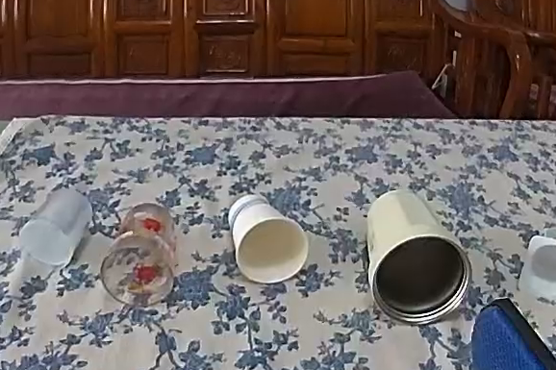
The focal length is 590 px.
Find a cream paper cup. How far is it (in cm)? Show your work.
Pixel: (266, 240)
Edges: (232, 245), (303, 230)
Size in pixels = √((303 - 232)² + (245 - 230)²) = 73 px
True size ≈ 6.9 cm
Distance = focal length · true size / size in pixels = 590 · 6.9 / 73 = 55.8 cm
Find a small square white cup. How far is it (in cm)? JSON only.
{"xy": [555, 269], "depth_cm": 51.8}
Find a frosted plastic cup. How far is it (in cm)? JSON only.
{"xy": [57, 226], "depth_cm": 57.4}
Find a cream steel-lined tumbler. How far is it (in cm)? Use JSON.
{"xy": [416, 257], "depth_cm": 52.8}
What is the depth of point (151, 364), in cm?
45.7
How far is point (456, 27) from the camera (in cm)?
134.7
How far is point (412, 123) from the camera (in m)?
0.96
